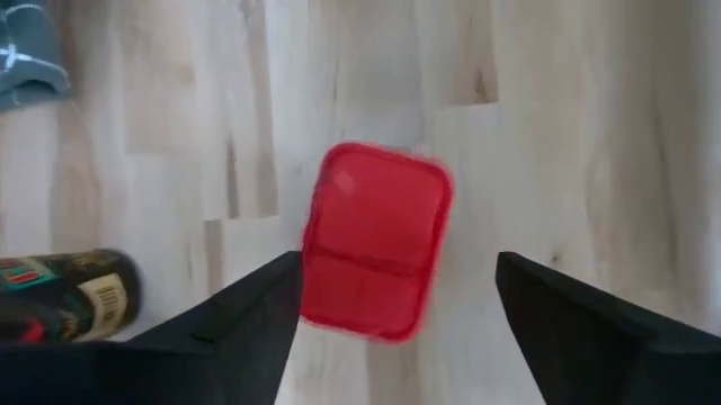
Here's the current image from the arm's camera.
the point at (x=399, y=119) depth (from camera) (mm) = 207
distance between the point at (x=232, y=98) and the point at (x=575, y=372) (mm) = 205
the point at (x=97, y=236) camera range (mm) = 207
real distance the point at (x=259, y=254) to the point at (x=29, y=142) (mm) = 150
